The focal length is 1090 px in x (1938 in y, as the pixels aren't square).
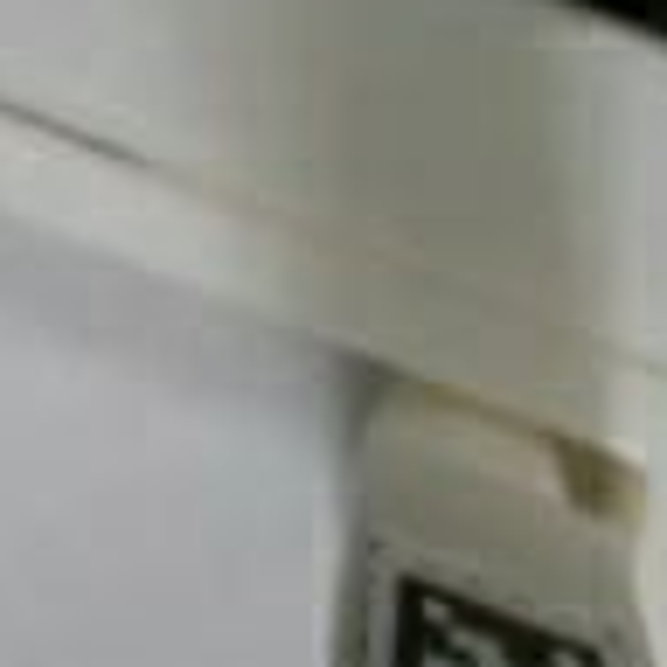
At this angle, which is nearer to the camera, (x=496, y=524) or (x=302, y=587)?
(x=496, y=524)

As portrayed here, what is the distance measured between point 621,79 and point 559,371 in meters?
0.02

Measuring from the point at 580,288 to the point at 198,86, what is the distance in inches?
1.80

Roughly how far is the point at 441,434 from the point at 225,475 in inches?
1.49

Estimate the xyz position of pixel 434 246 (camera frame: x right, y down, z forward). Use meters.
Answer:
(0.012, -0.006, 0.126)

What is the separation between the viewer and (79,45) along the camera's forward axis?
0.13 metres

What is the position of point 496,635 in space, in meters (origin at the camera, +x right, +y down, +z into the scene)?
(0.015, 0.016, 0.102)

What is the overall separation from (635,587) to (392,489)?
32 mm

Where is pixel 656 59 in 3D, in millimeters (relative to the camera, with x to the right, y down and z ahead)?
(36, -17, 121)

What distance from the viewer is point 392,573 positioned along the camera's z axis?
10.7cm

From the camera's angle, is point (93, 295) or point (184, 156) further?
point (93, 295)

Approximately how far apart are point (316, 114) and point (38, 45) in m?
0.03

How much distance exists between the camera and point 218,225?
0.421 feet

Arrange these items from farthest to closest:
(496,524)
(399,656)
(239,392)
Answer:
(239,392) → (496,524) → (399,656)

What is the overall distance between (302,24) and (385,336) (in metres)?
0.02

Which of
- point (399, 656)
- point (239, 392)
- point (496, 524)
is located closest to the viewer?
point (399, 656)

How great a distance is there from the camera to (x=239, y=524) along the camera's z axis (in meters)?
0.16

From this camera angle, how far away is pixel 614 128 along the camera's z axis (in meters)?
0.12

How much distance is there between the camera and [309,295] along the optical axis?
129 mm

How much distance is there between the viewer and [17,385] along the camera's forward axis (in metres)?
0.16

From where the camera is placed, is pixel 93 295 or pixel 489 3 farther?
pixel 93 295

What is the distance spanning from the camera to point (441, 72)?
4.86 inches

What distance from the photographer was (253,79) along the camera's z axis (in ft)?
0.41
